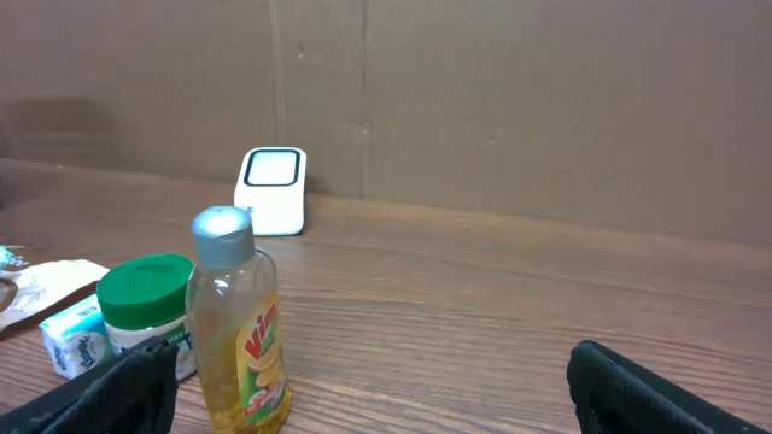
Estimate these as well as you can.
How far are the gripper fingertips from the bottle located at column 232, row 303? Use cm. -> 14.4 centimetres
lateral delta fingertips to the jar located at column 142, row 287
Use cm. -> 17.3 centimetres to the left
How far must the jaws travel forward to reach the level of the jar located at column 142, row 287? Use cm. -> 15.9 centimetres
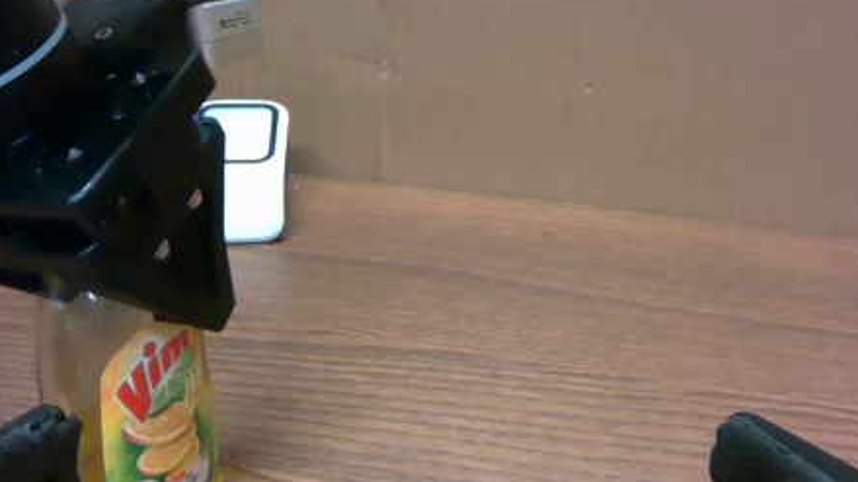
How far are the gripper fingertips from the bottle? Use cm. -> 14.6 centimetres
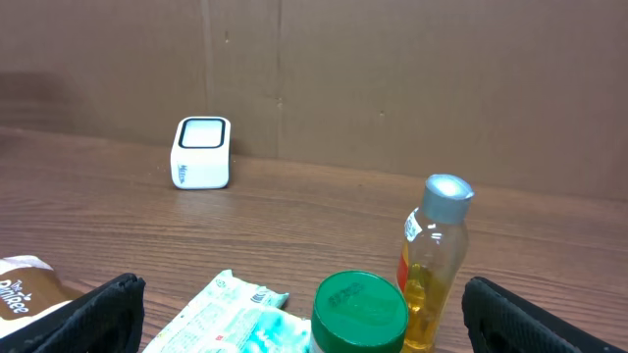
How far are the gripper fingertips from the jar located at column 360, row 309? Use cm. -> 13.0 centimetres
